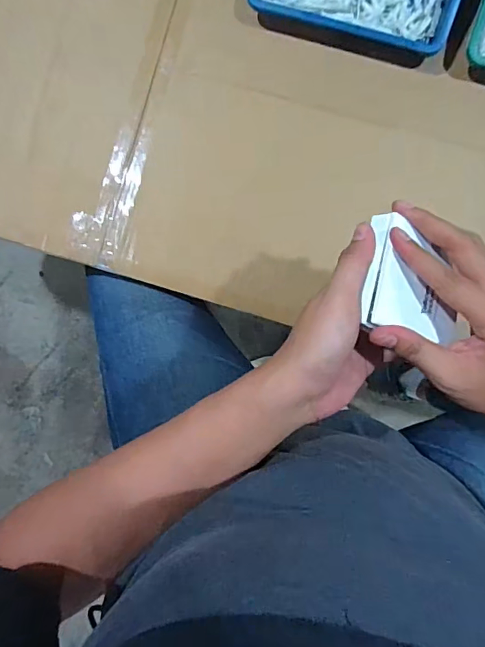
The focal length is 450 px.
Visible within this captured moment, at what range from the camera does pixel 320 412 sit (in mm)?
335

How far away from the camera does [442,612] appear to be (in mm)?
218

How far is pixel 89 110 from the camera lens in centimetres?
57.0

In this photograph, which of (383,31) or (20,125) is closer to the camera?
(383,31)

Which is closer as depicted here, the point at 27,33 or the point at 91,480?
the point at 91,480

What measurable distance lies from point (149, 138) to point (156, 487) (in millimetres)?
432

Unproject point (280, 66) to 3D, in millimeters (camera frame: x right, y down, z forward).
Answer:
(49, -327, 559)

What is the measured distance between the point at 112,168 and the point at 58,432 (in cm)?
98.9

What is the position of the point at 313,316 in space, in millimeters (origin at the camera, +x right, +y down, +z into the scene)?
(50, -6, 320)

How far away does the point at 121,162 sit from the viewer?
0.568m

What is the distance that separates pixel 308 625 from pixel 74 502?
0.206m

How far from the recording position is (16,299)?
130.8 cm

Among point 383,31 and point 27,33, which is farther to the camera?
point 27,33

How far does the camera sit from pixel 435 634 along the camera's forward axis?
8.08 inches

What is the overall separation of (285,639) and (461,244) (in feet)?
0.848

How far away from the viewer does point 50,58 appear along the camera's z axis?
0.572m

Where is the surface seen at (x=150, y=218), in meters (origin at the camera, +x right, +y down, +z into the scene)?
(-0.119, -0.137, 0.577)

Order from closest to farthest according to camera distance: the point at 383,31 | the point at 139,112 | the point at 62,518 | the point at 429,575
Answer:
the point at 429,575
the point at 62,518
the point at 383,31
the point at 139,112

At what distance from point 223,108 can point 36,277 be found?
0.940m

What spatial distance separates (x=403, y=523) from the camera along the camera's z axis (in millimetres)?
280

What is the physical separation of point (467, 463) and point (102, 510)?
418 mm

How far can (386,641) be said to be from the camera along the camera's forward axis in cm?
19.5

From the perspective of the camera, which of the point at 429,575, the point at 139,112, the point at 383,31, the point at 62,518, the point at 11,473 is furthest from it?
the point at 11,473
